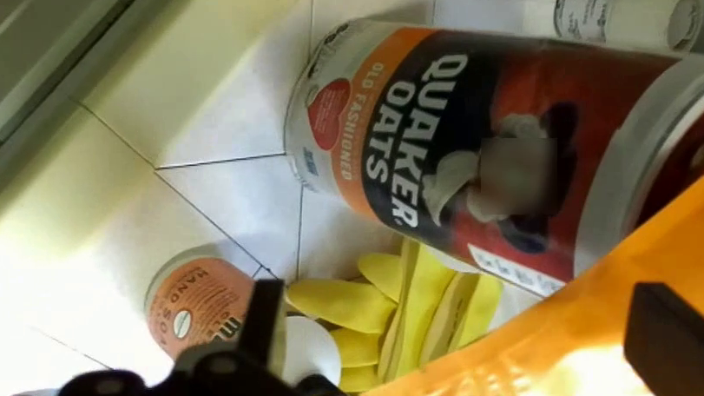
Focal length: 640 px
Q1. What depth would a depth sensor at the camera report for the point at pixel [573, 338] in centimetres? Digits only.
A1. 19.7

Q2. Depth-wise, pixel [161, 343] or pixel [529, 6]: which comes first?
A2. pixel [161, 343]

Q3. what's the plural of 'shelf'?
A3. The plural of 'shelf' is 'shelves'.

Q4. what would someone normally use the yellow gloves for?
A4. They're normally worn to protect the hands during cleaning or washing up.

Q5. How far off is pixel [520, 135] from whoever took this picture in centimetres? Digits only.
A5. 28.7

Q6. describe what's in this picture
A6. A wrist camera view of a tiled surface with a large canister of oats, a hand soap container, yellow gloves and an orange object at the lower right.

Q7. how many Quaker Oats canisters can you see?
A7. There is one.

